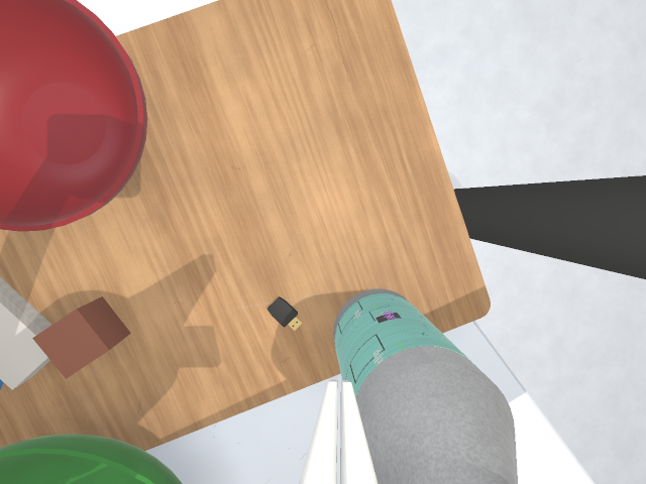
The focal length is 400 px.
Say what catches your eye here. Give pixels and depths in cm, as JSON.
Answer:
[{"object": "plug", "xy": [285, 314], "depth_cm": 28.1}, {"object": "cube", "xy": [82, 337], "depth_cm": 24.9}, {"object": "bowl", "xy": [21, 111], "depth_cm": 26.0}, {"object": "bottle", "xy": [421, 397], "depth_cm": 14.5}]

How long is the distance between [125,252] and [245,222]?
83 millimetres

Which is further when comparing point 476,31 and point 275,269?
point 476,31

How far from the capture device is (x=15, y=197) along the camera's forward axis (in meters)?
0.251

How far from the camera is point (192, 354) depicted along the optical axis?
0.286 m

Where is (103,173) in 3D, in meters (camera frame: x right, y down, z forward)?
(-0.140, -0.044, 0.262)

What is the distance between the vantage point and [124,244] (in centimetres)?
27.6

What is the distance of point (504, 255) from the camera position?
1078 millimetres

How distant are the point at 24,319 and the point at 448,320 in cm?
28.5

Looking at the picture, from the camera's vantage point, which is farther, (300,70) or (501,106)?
(501,106)

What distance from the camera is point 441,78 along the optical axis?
3.347 feet

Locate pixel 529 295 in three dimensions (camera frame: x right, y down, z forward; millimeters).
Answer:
(574, 150, 1094)

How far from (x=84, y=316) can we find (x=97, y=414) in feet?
0.282

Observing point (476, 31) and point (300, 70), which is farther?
point (476, 31)

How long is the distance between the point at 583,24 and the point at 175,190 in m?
1.207

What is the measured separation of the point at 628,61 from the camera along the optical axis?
1.039 meters

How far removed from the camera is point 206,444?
0.967 feet

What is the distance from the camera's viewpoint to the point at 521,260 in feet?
3.549
